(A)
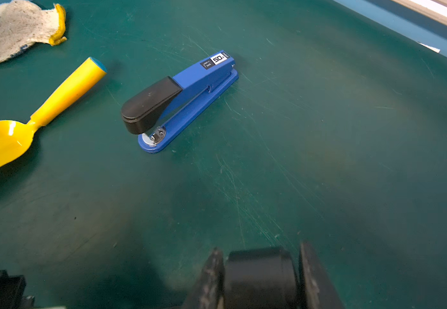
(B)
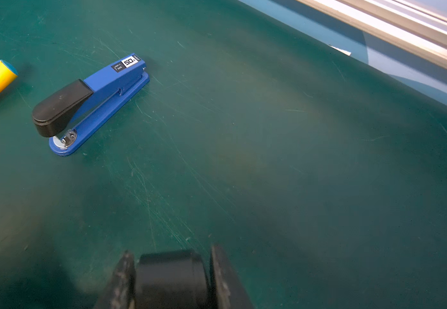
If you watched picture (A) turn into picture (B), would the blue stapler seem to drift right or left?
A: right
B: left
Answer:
B
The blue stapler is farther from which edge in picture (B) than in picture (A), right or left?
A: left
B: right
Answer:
B
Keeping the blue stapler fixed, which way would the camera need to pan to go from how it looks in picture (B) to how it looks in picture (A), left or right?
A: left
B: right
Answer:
A
